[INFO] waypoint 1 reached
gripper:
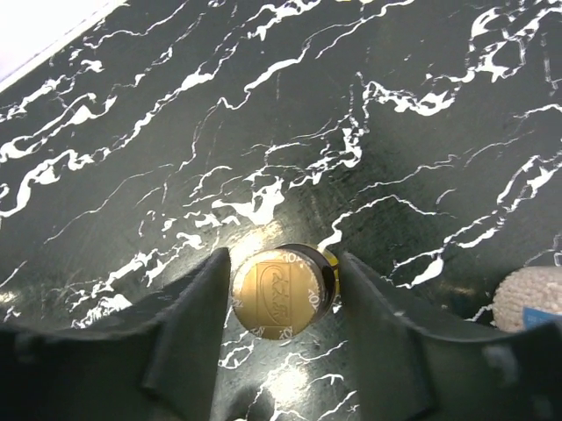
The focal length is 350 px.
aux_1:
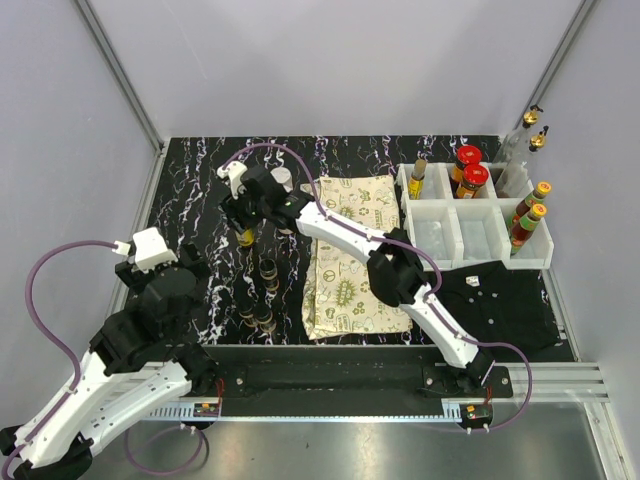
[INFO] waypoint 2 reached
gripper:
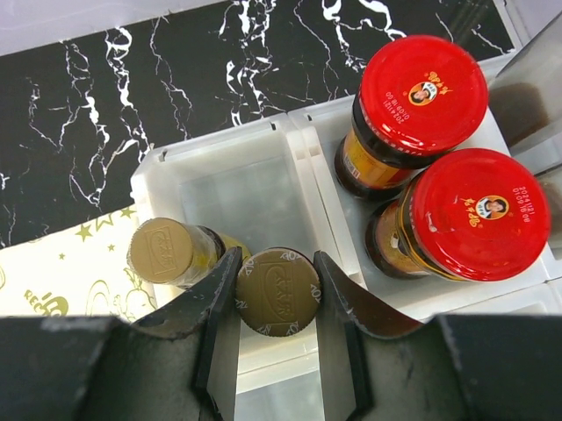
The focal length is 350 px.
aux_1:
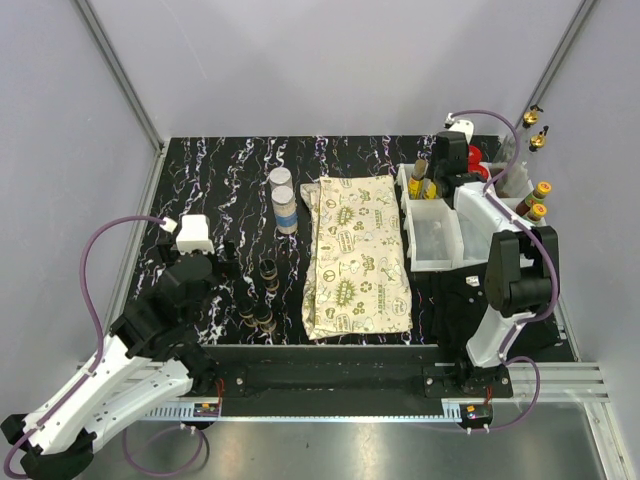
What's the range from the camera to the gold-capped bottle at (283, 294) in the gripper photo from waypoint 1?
Its depth is about 10.4 centimeters.

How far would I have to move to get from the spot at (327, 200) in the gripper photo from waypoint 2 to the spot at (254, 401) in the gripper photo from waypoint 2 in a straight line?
Looks like 17.5 centimeters.

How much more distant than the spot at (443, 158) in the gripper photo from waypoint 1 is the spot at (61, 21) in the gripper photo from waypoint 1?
Looks like 7.6 centimeters.

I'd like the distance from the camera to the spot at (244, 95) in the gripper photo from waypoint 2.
32.9 centimeters, roughly.

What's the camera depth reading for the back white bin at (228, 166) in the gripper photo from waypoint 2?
29.9 centimeters or so.

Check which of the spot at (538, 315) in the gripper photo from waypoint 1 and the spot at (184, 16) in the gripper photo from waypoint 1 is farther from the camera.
I think the spot at (184, 16) in the gripper photo from waypoint 1.

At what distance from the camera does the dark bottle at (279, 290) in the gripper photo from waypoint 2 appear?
Looks like 11.2 centimeters.

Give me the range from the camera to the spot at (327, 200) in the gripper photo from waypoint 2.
Depth: 22.7 centimeters.

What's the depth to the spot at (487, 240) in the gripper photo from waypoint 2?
The camera is 16.0 centimeters from the spot at (487, 240) in the gripper photo from waypoint 2.

